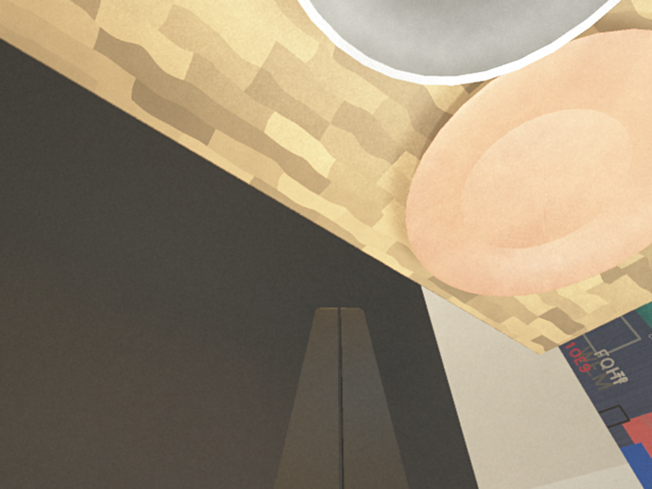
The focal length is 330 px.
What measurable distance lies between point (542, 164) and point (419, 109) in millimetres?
90

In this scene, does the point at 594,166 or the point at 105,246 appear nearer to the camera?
the point at 594,166

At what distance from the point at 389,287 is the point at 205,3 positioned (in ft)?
1.396

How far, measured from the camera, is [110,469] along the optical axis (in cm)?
19.0

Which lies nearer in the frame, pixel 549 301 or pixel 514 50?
pixel 514 50

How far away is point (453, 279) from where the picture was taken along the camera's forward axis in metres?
0.261

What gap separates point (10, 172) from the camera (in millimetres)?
266

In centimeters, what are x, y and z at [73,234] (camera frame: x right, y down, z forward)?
(-20.1, -0.8, 26.4)

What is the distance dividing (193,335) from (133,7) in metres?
0.220

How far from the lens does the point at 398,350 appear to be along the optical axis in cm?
42.4

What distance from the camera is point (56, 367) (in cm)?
20.4

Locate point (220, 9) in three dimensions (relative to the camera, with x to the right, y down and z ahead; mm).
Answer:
(-53, -117, 165)

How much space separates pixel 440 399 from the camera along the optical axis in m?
0.412

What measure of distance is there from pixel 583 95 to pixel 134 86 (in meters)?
0.250

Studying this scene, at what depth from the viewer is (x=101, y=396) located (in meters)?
0.209

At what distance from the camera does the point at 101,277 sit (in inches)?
10.07

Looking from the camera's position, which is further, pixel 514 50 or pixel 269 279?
pixel 269 279
